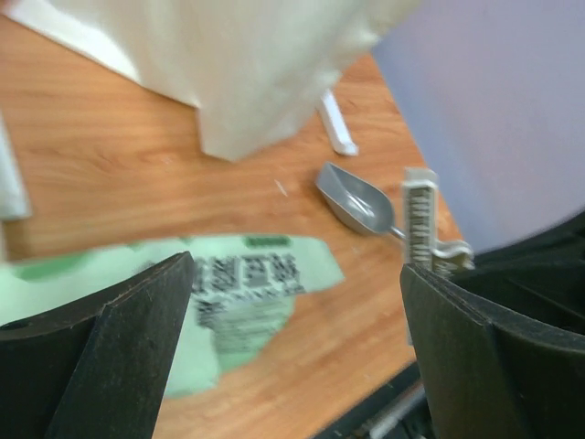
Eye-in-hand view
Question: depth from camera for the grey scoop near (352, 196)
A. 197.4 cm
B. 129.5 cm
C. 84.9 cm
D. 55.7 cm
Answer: D. 55.7 cm

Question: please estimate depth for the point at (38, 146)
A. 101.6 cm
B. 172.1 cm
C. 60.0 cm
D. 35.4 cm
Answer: D. 35.4 cm

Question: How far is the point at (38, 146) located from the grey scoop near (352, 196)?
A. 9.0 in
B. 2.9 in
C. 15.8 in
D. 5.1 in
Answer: C. 15.8 in

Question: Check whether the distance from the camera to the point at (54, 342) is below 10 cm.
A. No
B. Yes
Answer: B. Yes

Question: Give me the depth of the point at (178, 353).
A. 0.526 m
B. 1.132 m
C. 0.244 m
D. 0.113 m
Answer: C. 0.244 m

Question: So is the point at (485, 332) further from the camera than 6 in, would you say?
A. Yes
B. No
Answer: B. No

